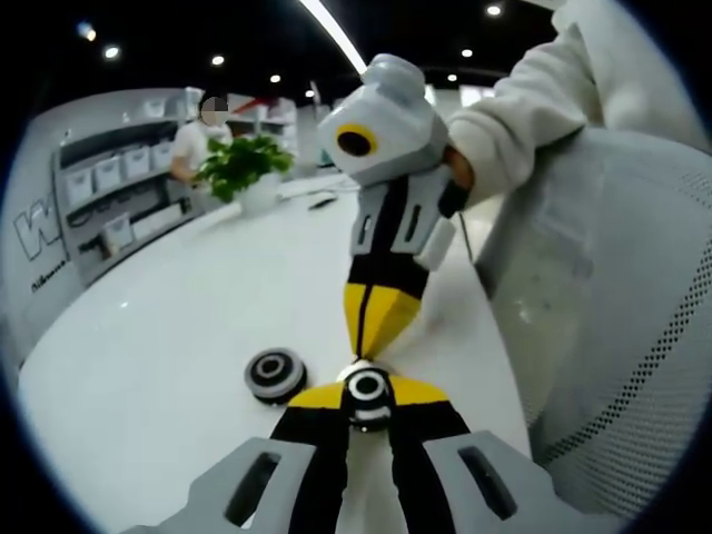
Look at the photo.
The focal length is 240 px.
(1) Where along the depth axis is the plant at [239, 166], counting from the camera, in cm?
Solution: 63.0 centimetres
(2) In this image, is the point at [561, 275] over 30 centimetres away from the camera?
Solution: no
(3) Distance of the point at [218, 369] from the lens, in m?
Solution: 0.158 metres
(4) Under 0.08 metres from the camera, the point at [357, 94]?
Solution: no
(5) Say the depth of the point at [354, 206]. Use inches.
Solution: 23.8 inches
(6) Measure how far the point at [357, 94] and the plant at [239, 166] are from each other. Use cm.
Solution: 68.5 centimetres
